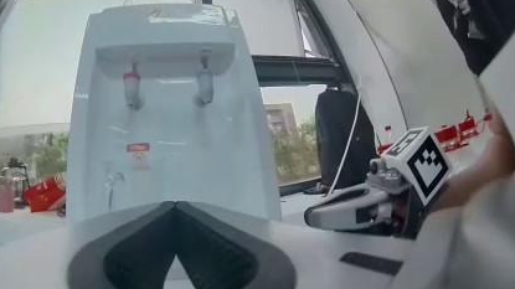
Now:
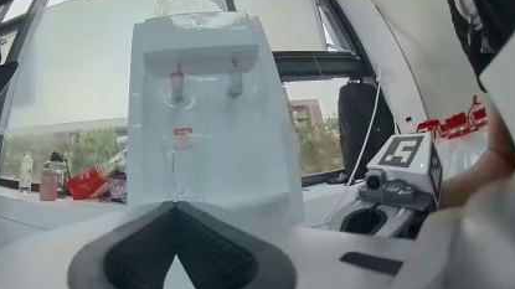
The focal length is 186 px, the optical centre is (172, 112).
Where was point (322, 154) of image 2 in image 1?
[296, 159]
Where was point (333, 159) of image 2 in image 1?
[309, 166]
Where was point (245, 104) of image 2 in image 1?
[217, 111]
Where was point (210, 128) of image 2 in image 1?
[173, 142]
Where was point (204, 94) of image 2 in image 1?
[167, 100]
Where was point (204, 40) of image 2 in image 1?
[170, 35]
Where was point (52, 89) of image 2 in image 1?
[16, 88]
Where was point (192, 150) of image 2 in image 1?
[151, 169]
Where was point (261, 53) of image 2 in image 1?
[237, 54]
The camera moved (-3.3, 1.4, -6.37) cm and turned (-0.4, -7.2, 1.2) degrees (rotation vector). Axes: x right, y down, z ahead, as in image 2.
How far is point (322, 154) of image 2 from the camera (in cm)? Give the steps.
Match in image 1: (296, 159)
Lens distortion: too large to triangulate
Depth: about 93.8 cm
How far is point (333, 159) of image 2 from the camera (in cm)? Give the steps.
Match in image 1: (309, 166)
Lens distortion: too large to triangulate
Depth: about 91.4 cm
